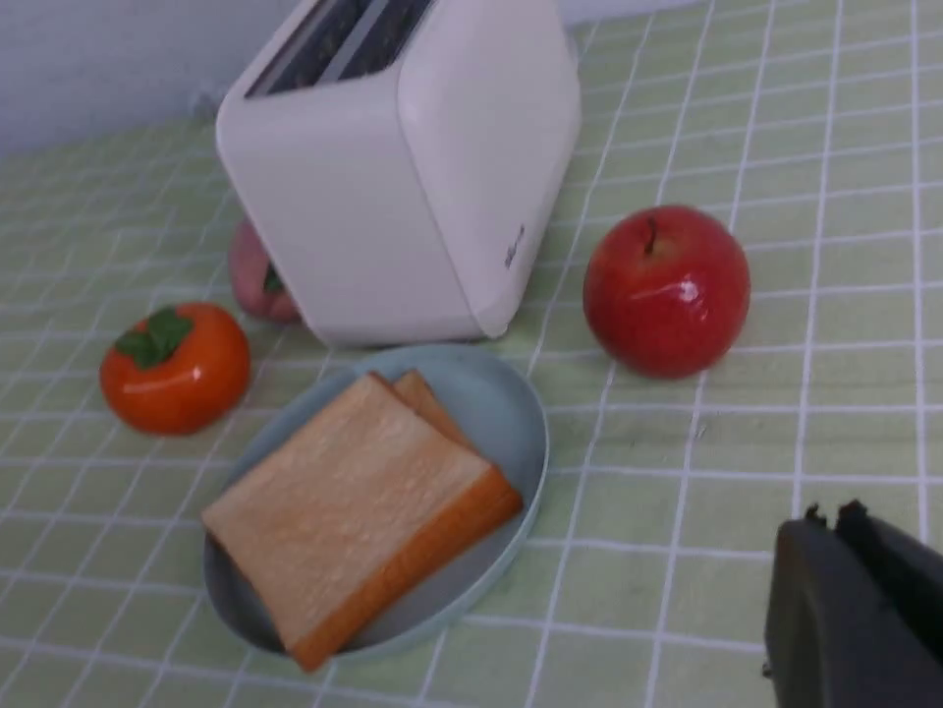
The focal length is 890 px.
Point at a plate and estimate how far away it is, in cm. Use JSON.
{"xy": [487, 396], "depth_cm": 48.6}
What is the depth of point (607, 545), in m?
0.40
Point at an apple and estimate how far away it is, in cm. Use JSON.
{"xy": [666, 291], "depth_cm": 40.7}
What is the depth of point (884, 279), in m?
0.45
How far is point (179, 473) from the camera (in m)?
0.55
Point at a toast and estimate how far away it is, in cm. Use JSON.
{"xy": [373, 498], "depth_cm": 41.7}
